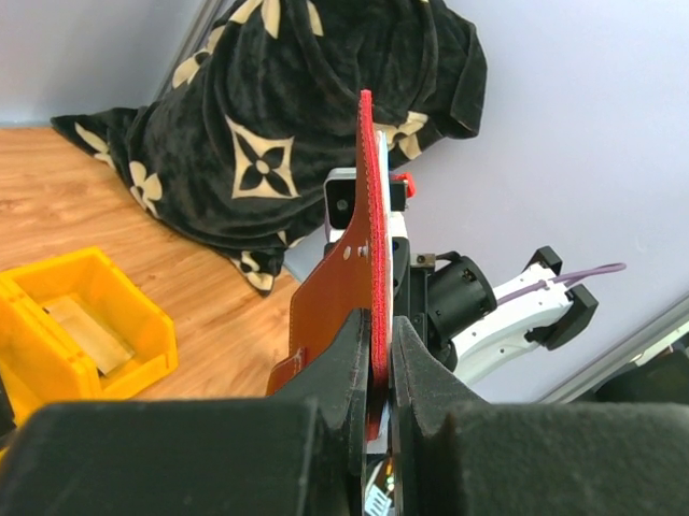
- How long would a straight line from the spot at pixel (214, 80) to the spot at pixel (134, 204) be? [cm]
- roughly 26.1 centimetres
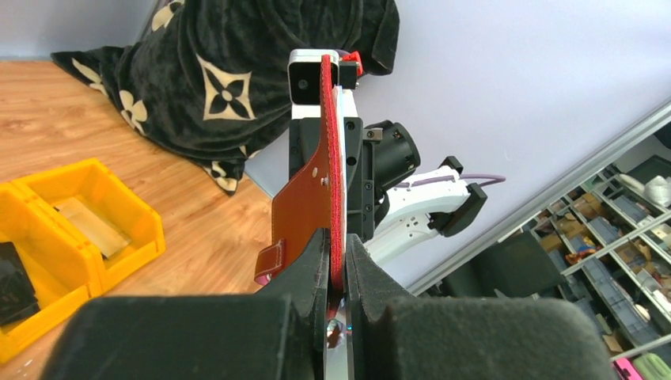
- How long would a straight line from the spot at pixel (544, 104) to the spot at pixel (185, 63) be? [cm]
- roughly 75.2 centimetres
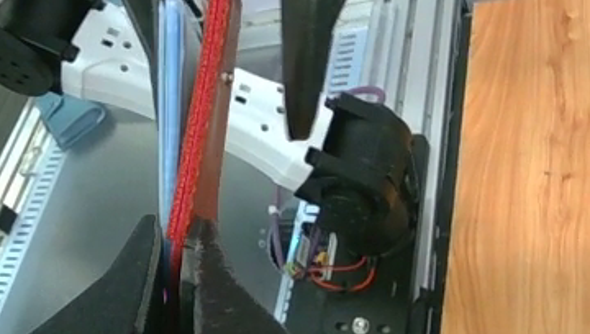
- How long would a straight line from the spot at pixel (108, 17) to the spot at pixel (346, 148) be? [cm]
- roughly 19.7 centimetres
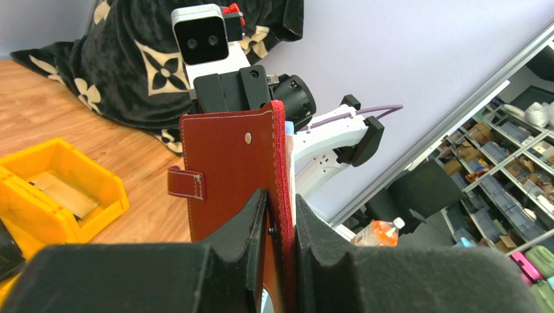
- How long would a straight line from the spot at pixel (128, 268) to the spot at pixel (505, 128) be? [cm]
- roughly 669.5 centimetres
